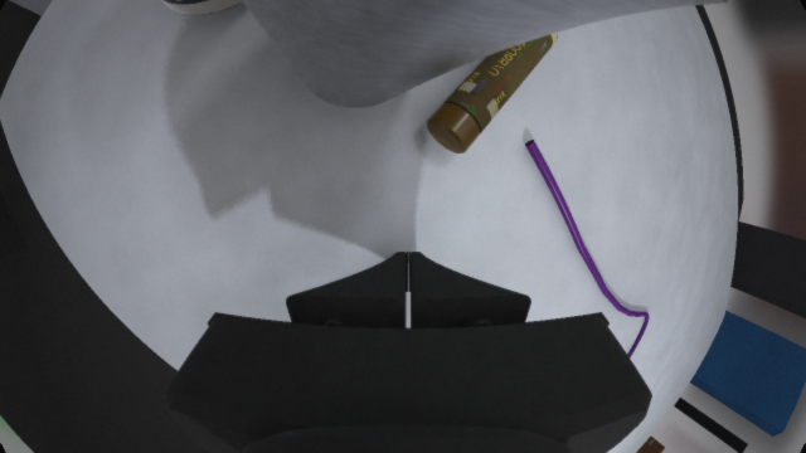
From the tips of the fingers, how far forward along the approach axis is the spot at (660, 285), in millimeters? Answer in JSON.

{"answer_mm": 60}

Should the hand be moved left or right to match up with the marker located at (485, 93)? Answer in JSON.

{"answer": "right"}

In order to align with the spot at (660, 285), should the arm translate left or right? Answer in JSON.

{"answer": "right"}

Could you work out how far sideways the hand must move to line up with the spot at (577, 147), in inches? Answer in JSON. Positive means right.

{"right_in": 3.6}

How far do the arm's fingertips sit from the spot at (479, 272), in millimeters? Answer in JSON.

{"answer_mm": 36}

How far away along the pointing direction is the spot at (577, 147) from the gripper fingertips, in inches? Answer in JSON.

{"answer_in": 1.5}

